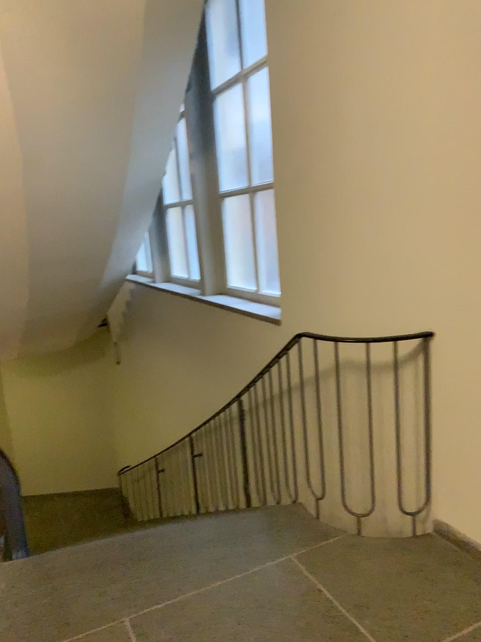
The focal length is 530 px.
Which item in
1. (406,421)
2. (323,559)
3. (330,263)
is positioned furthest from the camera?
(330,263)

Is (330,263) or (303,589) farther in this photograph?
(330,263)

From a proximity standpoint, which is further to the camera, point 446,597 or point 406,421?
point 406,421

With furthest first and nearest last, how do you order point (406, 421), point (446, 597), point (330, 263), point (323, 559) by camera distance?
point (330, 263) > point (406, 421) > point (323, 559) > point (446, 597)

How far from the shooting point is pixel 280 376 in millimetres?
3533

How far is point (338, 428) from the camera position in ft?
9.94

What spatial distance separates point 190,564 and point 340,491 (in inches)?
44.8

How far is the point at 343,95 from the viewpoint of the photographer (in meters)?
2.60

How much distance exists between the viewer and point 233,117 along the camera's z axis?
14.4 ft

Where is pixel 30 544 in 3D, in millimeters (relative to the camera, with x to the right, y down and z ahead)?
(-1006, 1105, 2555)

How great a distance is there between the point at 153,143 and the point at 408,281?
8.25 feet

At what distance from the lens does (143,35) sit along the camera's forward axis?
311 centimetres

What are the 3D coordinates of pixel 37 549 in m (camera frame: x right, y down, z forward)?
(-0.95, 1.11, 2.51)

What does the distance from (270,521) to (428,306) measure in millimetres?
1256

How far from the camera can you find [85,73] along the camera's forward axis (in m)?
3.21

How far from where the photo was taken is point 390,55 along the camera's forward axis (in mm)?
2268

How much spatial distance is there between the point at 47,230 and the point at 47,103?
4.79 ft

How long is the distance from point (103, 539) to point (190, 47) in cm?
284

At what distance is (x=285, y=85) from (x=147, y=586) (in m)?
2.66

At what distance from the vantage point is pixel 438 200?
2133mm

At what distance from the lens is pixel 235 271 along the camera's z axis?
497 centimetres

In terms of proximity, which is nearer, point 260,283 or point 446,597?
point 446,597

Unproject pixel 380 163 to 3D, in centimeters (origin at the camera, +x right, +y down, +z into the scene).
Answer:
(64, -69, 242)
